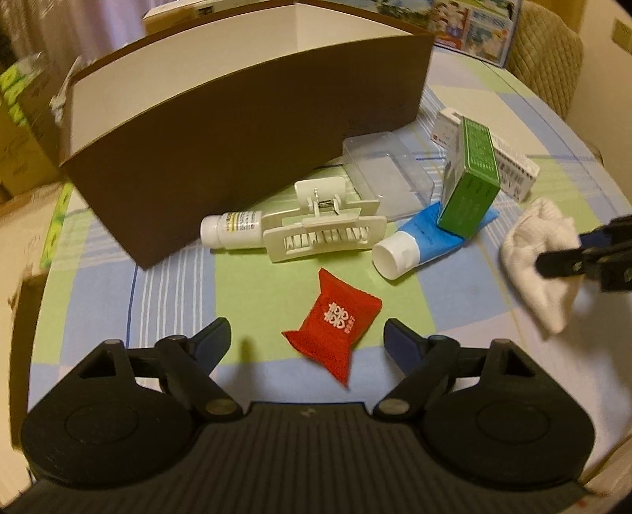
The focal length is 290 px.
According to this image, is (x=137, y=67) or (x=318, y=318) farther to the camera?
(x=137, y=67)

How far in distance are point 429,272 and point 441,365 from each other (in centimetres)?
14.4

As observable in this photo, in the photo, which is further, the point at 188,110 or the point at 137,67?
the point at 137,67

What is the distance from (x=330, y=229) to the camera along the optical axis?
195mm

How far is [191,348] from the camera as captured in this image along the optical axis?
0.100 metres

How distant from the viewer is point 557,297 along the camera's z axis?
151 mm

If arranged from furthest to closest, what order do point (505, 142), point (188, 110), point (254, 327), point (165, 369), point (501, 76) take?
point (501, 76) > point (505, 142) > point (254, 327) > point (188, 110) > point (165, 369)

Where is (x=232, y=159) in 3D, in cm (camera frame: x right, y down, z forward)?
(-5.4, -6.6, 19.9)

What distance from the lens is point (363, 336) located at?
0.185m

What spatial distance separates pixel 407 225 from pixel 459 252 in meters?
0.056

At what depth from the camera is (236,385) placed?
0.552 feet

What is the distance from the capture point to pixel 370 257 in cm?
21.9

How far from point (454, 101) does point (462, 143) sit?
224 mm

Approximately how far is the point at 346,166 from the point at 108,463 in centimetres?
27.0

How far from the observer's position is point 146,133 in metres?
0.142

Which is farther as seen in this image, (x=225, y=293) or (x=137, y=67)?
(x=137, y=67)

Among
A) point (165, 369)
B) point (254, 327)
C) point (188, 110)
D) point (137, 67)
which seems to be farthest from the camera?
point (137, 67)

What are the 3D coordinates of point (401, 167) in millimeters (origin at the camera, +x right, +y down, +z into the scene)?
(81, -73, 240)

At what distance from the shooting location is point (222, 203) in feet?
0.734

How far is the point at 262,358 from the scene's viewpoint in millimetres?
178

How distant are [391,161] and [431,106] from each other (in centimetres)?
18.2

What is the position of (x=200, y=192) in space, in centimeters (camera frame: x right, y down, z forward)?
(-7.8, -4.2, 20.1)

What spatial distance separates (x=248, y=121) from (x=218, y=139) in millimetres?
24
